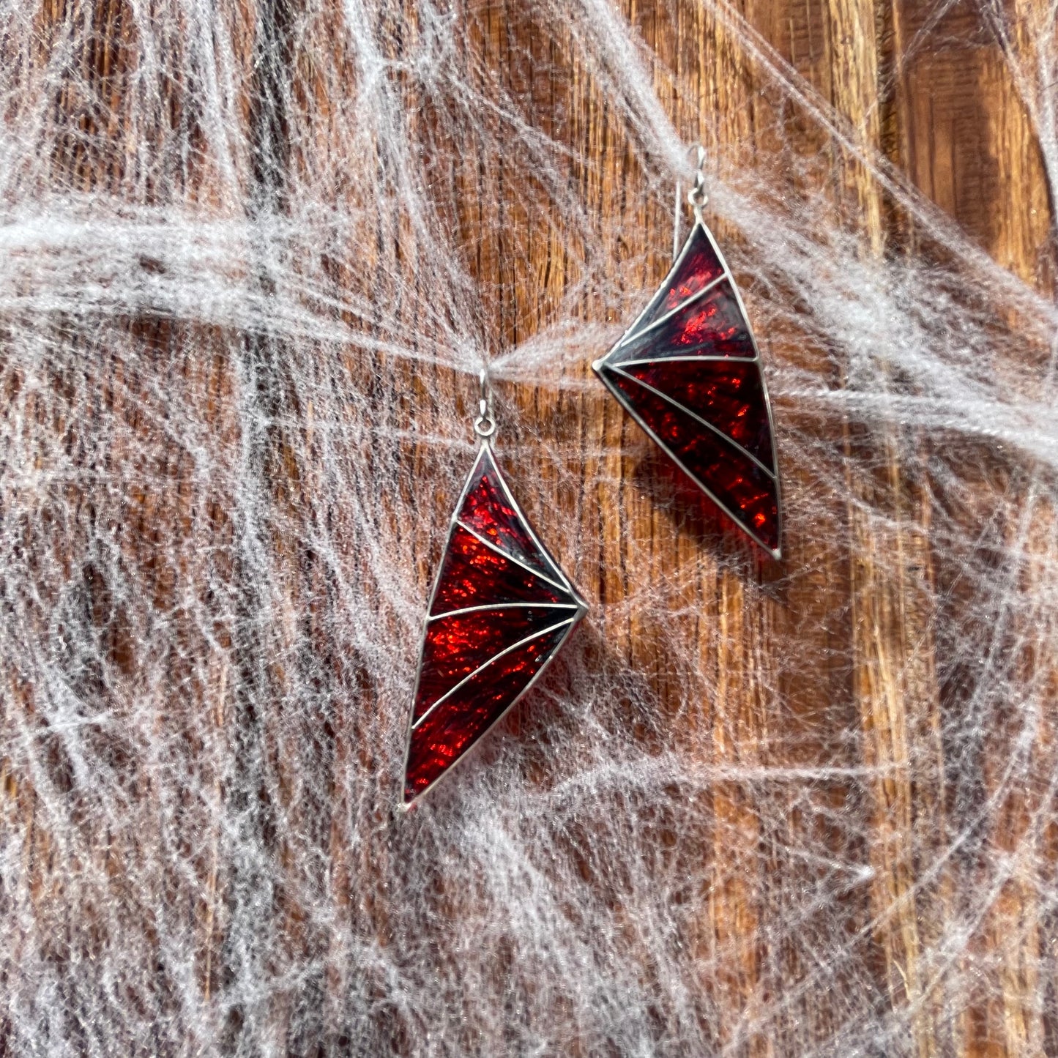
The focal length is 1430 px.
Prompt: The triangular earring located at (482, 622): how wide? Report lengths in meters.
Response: 0.019 metres

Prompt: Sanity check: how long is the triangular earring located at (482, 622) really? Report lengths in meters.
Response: 0.060 metres

